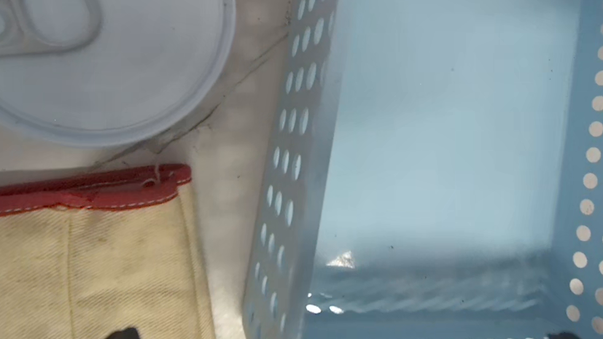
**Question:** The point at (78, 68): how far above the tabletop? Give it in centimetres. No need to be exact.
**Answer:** approx. 6 centimeters

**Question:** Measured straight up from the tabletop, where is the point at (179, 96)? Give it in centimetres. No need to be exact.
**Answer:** approx. 6 centimeters

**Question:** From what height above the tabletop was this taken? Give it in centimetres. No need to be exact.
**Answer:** approx. 19 centimeters

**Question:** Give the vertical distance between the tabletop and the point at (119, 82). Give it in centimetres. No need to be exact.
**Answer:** approx. 6 centimeters

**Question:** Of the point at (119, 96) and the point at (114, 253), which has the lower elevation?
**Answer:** the point at (114, 253)

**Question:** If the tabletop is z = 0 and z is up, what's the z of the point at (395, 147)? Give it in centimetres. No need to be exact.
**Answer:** approx. 0 centimeters

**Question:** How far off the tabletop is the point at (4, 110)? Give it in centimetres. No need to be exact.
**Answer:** approx. 6 centimeters

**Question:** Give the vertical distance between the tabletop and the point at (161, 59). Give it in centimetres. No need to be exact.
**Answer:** approx. 6 centimeters

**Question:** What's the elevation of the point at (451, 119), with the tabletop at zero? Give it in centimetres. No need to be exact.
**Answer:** approx. 0 centimeters

